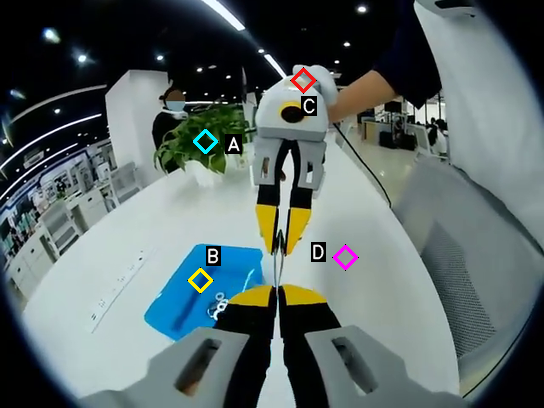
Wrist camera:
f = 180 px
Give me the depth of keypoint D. 29 cm
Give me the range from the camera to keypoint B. 27 cm
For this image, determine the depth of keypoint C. 15 cm
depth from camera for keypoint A 58 cm
